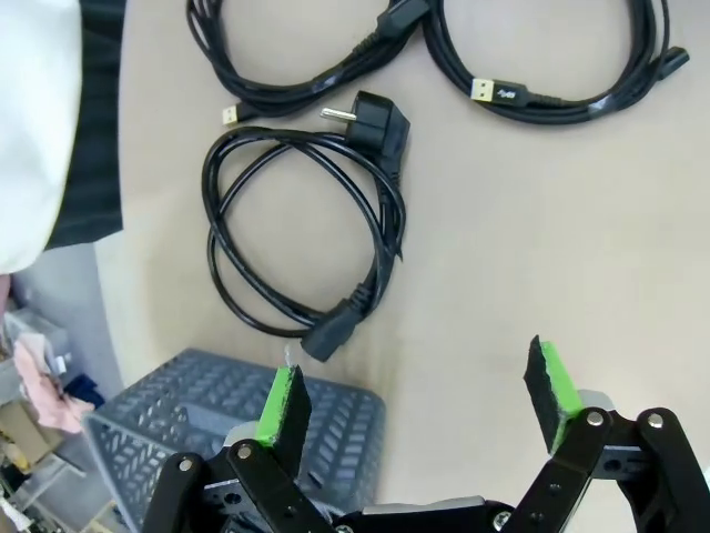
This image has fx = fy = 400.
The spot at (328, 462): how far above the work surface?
91mm
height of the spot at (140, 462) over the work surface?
85mm
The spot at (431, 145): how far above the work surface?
0mm
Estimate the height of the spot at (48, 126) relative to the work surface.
49mm
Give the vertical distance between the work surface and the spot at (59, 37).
36mm
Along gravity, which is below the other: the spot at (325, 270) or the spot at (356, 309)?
the spot at (325, 270)
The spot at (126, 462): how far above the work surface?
100mm
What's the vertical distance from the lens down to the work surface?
263mm
